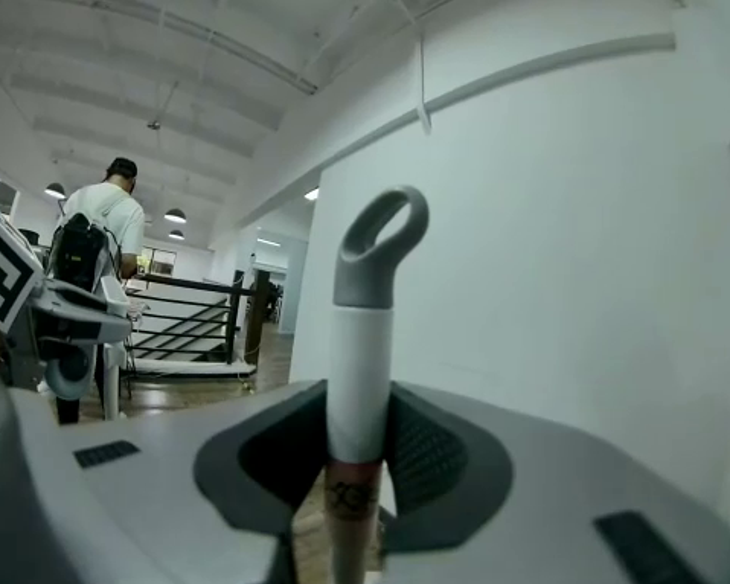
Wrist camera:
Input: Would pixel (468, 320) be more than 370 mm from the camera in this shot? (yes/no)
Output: yes
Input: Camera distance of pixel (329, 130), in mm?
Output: 1628 mm
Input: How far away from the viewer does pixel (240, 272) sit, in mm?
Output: 3558 mm
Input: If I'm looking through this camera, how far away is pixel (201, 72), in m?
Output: 1.690 m
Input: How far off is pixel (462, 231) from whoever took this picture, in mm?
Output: 840 mm
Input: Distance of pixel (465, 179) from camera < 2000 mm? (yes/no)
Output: yes
